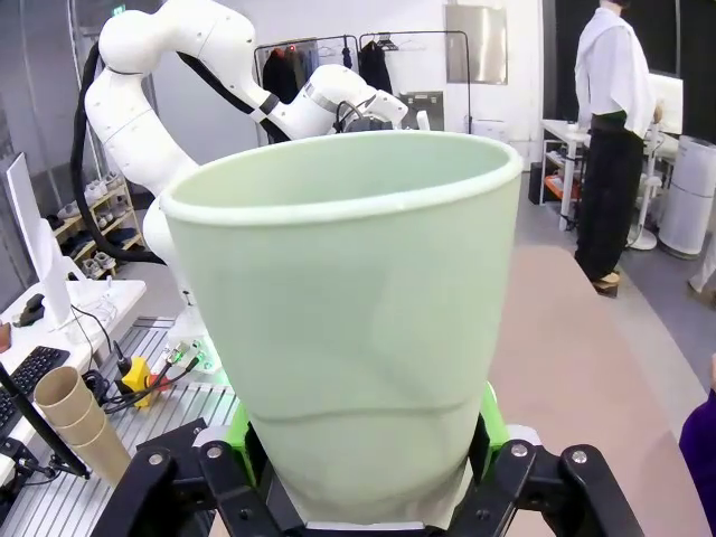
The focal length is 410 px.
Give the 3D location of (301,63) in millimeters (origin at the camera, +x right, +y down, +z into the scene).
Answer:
(-575, -2018, 3389)

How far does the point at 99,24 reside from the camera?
2.627 m

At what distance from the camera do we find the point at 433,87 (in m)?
3.505

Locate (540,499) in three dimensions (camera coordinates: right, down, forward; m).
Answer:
(0.047, 0.058, 0.089)

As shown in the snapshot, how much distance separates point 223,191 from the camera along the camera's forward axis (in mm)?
106

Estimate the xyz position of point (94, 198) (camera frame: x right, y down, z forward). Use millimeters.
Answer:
(-1962, -594, 2477)

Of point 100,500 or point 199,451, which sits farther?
point 100,500

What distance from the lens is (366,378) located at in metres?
0.076

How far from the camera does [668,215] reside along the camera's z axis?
2328 millimetres

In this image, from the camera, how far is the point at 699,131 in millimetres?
3252

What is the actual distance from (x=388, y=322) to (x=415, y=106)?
393.6 cm

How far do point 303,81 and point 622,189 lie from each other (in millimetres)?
2851

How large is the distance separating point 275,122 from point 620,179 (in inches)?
72.88

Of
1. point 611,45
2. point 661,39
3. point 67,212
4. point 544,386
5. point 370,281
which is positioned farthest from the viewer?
point 661,39

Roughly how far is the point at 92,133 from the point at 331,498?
3.726 meters

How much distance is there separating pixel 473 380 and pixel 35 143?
3.386m

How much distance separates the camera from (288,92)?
3465mm

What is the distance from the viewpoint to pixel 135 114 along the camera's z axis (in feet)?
1.848

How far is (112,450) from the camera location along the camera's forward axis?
0.515 meters

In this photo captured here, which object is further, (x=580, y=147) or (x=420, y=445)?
(x=580, y=147)

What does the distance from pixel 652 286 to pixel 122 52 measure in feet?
8.936

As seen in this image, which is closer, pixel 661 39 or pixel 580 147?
pixel 580 147

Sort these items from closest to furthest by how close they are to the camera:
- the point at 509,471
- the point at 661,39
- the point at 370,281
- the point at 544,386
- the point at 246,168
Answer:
the point at 370,281, the point at 509,471, the point at 246,168, the point at 544,386, the point at 661,39
